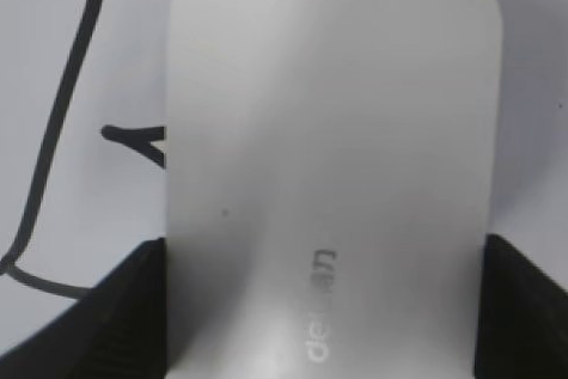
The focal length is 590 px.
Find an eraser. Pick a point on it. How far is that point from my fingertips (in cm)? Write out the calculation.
Where the fingertips would meet: pixel (319, 275), depth ≈ 12.1 cm
Eraser: pixel (335, 176), depth ≈ 10.5 cm
Ahead = object depth − fingertip depth = 10.5 − 12.1 = -1.6 cm
Right of the fingertips ≈ 0.3 cm
Down from the fingertips ≈ -2.1 cm
Straight-line distance = √(ahead² + right² + down²) = √((-1.6)² + 0.3² + (-2.1)²) = 2.7 cm
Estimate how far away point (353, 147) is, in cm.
10.5
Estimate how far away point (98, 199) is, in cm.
15.7
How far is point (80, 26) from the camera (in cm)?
15.0
